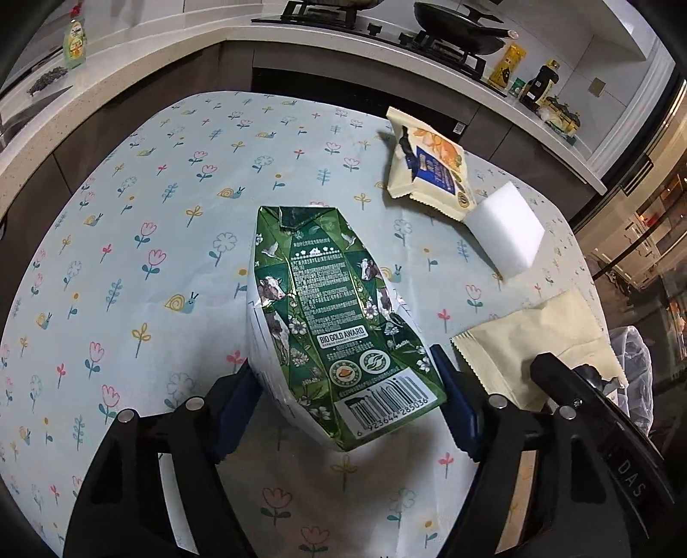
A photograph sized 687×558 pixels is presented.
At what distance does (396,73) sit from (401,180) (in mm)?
504

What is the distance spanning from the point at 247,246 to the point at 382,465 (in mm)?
158

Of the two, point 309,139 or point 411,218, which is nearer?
point 411,218

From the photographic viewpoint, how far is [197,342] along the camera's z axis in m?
0.13

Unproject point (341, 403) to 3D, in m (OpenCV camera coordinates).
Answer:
(-0.001, 0.042, 0.082)

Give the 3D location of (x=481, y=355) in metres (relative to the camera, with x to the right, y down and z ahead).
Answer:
(0.086, 0.048, 0.144)

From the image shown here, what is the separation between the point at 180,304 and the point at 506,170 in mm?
886

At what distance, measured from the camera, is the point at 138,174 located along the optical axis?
0.18 metres

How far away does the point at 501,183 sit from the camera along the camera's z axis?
310mm

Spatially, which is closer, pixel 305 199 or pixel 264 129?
pixel 305 199

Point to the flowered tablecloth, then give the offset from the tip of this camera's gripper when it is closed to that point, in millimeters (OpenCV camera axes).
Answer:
(128, 279), offset (-144, -34, 3)

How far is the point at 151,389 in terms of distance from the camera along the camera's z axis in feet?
0.35

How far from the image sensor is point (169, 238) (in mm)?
156

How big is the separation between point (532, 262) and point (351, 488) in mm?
216

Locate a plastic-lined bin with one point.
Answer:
[636, 365]

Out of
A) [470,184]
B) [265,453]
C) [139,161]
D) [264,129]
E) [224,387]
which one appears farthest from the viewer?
[470,184]

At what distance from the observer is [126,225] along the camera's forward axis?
0.15 m

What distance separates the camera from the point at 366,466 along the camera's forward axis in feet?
0.38

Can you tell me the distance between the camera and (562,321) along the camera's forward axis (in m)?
0.14

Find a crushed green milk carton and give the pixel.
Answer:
(326, 310)
